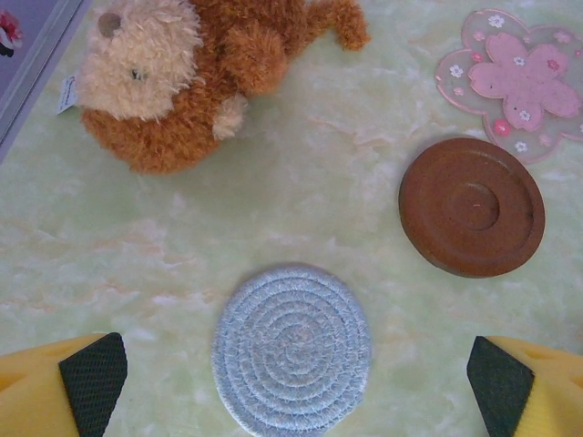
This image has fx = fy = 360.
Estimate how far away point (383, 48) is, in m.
0.314
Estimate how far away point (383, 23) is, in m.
0.322
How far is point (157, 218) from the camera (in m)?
0.256
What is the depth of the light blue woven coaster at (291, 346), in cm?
23.4
